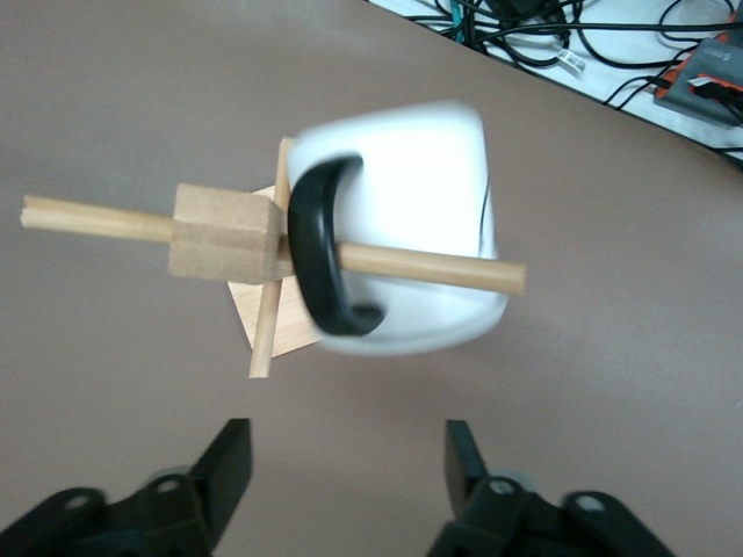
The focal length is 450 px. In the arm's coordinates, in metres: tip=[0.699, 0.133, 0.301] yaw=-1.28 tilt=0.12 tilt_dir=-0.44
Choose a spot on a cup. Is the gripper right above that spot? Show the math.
Cup: at (401, 226)
Spot straight below the gripper: (343, 343)
Gap right in the image ≈ 0.022 m
Gap up in the image ≈ 0.083 m
Image right, in the arm's axes = (cos(yaw), sin(yaw)) = (cos(-1.28), sin(-1.28)) = (0.287, -0.958)
Image up, in the arm's axes = (-sin(yaw), cos(yaw)) = (0.958, 0.287)
Move = gap right * image right + gap up * image up = 0.022 * (0.287, -0.958) + 0.083 * (0.958, 0.287) = (0.086, 0.003) m
Goal = tip + move = (0.699, 0.133) + (0.086, 0.003) = (0.785, 0.136) m
Distance to move = sqrt(0.086^2 + 0.003^2) = 0.086 m
Lined up (within 0.02 m)? 0.086 >= 0.02, so no
